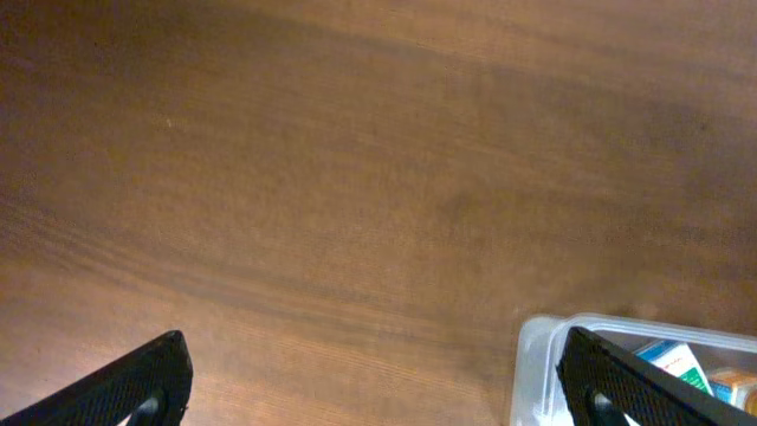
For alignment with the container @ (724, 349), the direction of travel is right.
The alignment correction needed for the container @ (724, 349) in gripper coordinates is 11.4 inches right and 6.7 inches down.
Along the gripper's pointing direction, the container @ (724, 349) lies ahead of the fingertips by 6.5 inches.
